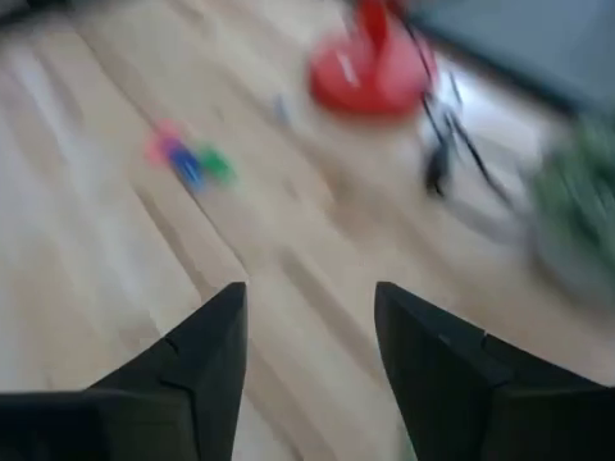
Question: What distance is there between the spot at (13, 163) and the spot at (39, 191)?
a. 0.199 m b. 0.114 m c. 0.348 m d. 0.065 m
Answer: d

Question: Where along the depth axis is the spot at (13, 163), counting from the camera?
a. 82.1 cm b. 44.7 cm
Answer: b

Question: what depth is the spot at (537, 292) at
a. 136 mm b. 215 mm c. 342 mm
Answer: c

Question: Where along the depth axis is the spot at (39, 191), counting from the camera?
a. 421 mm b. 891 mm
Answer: a

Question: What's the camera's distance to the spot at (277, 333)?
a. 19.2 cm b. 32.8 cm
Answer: b

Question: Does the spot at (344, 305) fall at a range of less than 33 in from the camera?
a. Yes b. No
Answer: a

